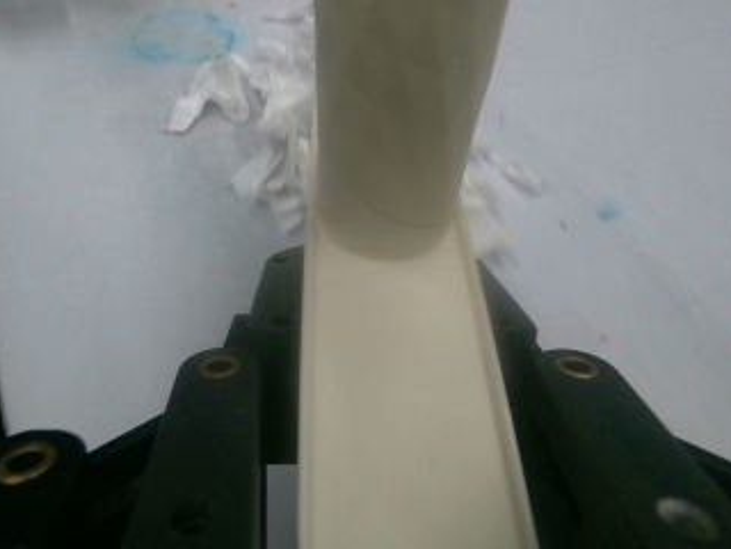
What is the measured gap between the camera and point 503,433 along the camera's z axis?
69 millimetres

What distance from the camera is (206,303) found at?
16.4 cm

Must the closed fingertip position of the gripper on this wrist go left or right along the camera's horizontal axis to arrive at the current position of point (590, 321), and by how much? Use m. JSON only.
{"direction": "right", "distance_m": 0.079}

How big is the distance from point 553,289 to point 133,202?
0.16 m

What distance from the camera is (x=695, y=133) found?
9.65 inches

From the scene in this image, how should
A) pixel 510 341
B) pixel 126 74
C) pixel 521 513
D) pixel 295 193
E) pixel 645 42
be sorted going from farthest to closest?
pixel 645 42
pixel 126 74
pixel 295 193
pixel 510 341
pixel 521 513

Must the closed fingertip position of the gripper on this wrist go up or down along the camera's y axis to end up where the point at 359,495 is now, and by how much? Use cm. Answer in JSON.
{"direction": "down", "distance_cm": 2.2}

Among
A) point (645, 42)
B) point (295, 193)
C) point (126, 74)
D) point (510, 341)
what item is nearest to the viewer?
point (510, 341)

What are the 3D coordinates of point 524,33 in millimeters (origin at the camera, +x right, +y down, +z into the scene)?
(85, -129, 271)

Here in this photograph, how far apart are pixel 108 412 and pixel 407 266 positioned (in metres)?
0.11

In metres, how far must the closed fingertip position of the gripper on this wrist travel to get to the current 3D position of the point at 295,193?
0.09

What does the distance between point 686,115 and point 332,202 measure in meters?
0.24

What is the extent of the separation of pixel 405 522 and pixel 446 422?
1.5cm

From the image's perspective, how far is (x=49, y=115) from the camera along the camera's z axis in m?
0.20

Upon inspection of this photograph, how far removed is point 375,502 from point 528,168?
184 millimetres

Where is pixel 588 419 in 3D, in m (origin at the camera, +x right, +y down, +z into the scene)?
(0.028, 0.018, 0.064)

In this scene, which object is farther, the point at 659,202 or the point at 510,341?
the point at 659,202

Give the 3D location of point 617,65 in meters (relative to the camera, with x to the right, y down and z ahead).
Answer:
(0.131, -0.109, 0.267)

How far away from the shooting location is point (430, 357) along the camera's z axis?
7.8 cm

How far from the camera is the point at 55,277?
160mm

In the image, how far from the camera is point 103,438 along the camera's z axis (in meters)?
0.14

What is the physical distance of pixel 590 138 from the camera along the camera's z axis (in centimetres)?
23.3

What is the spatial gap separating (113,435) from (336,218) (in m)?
0.10

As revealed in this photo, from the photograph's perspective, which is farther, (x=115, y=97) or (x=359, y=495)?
(x=115, y=97)

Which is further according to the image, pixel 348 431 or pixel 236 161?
pixel 236 161

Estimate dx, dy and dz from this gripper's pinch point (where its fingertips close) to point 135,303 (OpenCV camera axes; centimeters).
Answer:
(-7.7, 0.3, 4.7)

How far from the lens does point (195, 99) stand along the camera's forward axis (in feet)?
0.70
